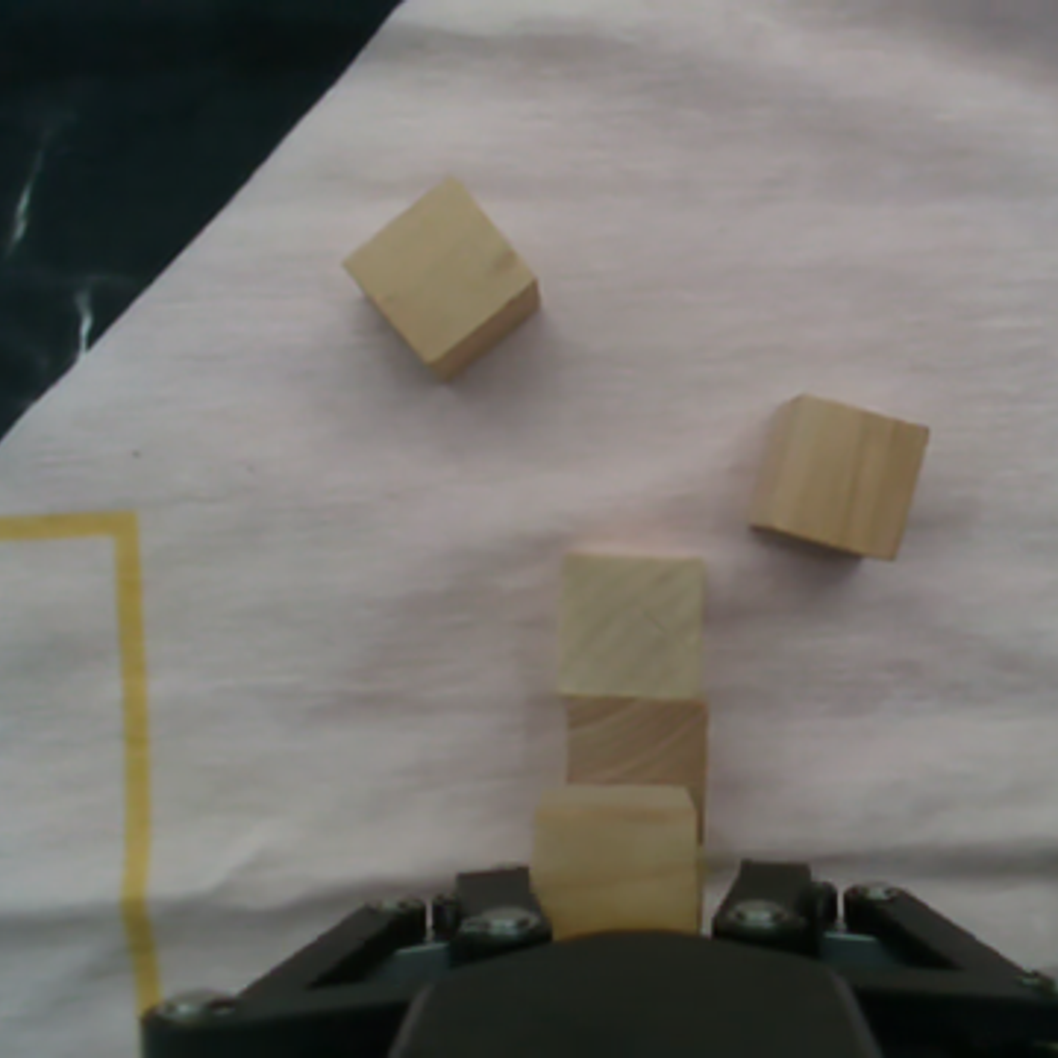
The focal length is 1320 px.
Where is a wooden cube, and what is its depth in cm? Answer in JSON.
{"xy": [630, 598], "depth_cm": 27.9}
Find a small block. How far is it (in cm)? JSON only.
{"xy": [636, 739], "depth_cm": 27.8}
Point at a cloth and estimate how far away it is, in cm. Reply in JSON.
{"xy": [983, 218], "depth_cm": 31.2}
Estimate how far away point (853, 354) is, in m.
0.311
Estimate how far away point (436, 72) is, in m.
0.308
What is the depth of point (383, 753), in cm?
30.3
